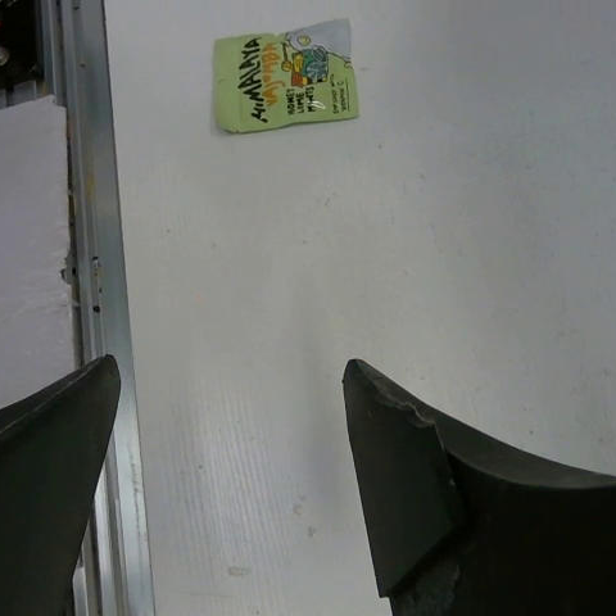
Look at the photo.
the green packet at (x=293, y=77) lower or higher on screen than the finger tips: higher
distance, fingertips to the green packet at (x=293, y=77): 30.6 centimetres
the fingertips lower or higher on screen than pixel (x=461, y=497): higher
